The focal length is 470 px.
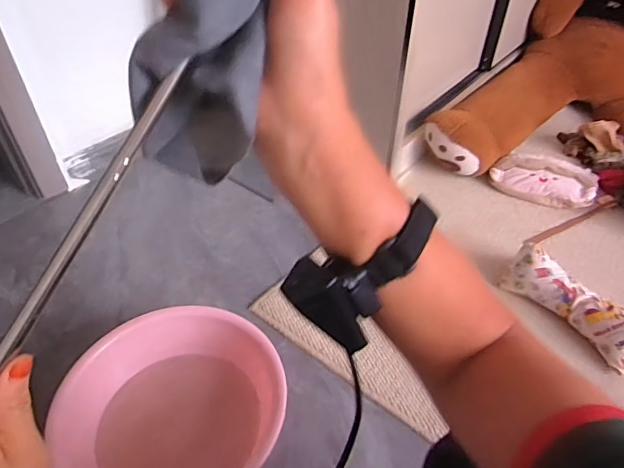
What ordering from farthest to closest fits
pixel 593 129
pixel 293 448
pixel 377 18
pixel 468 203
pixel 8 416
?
pixel 593 129 → pixel 468 203 → pixel 377 18 → pixel 293 448 → pixel 8 416

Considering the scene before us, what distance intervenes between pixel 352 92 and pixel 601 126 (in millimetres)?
934

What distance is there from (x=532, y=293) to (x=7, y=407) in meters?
1.04

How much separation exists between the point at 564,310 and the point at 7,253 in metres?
1.33

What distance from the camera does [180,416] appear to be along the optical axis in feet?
2.87

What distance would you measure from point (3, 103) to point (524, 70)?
6.022 feet

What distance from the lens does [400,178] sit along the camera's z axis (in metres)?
1.29

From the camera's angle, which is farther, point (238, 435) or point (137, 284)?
point (137, 284)

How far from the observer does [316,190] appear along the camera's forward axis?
0.919ft

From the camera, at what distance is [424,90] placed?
1.92 meters

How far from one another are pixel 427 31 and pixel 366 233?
1771 mm

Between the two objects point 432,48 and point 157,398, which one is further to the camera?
point 432,48

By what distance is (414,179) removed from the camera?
1.32 meters

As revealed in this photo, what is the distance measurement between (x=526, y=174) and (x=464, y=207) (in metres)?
0.24

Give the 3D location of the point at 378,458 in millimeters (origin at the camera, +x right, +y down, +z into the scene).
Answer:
(118, 395, 842)

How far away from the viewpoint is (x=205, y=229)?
4.236 feet

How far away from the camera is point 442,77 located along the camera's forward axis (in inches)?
73.42

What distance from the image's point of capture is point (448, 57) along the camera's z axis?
182.1cm

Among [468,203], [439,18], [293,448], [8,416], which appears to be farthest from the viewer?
[439,18]

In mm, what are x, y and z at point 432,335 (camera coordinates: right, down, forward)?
(82, 68, 319)

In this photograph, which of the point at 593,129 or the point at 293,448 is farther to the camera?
the point at 593,129

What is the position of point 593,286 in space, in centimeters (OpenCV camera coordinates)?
(71.9, 13.4, 118.9)

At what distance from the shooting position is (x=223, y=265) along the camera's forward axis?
3.925 ft
